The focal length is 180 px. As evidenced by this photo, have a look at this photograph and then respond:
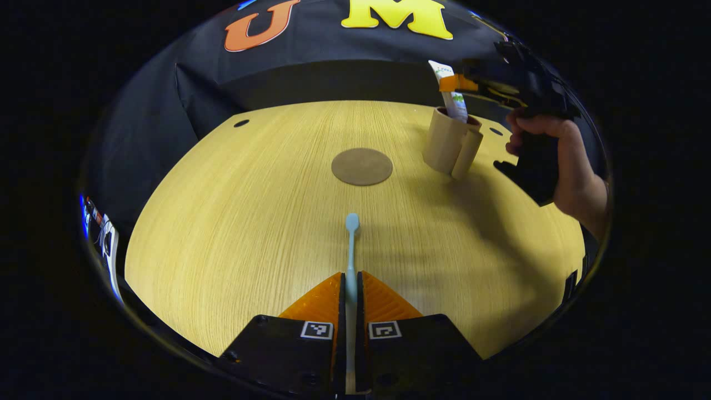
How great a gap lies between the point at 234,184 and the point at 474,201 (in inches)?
15.80

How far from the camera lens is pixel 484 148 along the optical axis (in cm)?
34.4

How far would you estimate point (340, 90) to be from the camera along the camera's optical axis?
18.45 inches

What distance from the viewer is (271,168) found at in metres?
0.281

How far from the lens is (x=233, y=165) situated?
0.291 metres

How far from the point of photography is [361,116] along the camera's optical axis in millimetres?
415

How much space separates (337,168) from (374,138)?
0.130 m

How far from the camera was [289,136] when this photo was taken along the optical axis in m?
0.351

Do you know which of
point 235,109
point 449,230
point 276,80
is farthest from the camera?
point 235,109

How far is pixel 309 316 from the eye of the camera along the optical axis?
0.246 feet

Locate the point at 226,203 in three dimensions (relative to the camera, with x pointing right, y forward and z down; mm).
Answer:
(-208, 232, -4)

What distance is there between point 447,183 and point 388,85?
0.445 meters

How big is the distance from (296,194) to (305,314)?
0.195 meters

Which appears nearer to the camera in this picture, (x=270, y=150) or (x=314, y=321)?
(x=314, y=321)

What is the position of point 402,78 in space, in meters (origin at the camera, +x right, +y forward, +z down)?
(0.150, 0.414, -0.464)

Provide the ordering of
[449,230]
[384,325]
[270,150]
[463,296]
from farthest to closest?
1. [270,150]
2. [449,230]
3. [463,296]
4. [384,325]

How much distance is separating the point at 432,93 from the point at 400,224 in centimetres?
56.5

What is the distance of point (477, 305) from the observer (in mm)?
140

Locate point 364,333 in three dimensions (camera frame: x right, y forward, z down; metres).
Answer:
(0.004, 0.061, 0.065)

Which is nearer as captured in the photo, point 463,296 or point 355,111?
point 463,296

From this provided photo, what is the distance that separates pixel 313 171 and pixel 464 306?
0.299 metres

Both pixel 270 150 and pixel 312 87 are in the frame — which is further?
pixel 312 87

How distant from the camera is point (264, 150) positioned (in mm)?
319
